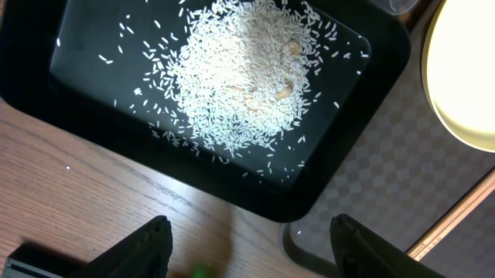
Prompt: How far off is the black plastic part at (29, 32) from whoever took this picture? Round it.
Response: 19 cm

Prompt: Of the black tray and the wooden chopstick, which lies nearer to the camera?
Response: the black tray

